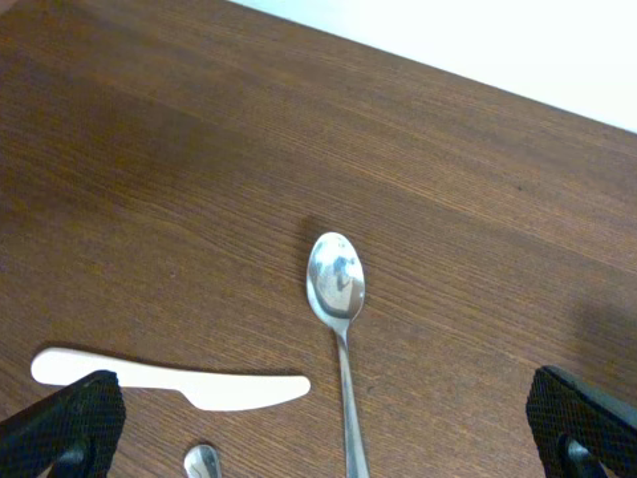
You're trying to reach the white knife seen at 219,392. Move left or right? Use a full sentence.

For alignment with the white knife seen at 219,392, the direction of travel is left.

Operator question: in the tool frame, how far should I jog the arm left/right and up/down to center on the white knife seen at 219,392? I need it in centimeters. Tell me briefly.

It's 7 cm left and 14 cm down.

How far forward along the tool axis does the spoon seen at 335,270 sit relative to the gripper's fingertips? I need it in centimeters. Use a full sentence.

The approach-axis offset between the TCP and the spoon seen at 335,270 is 19 cm.

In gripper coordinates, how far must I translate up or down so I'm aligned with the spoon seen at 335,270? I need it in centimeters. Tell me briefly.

Go 8 cm down.

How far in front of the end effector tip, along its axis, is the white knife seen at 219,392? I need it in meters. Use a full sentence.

Measured along the approach axis, the fingertips are short of the white knife seen at 219,392 by 0.13 m.

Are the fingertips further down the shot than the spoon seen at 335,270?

Yes.

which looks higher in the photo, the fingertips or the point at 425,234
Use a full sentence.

The point at 425,234 is higher in the photo.

